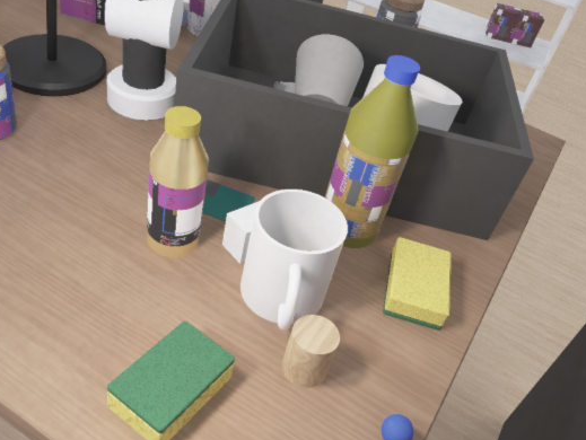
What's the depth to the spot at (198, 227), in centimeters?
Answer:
59.8
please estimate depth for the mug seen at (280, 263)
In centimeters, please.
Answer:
51.9
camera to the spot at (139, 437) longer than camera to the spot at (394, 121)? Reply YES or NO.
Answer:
NO
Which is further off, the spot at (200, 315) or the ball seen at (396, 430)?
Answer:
spot at (200, 315)
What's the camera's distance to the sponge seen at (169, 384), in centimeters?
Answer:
46.7
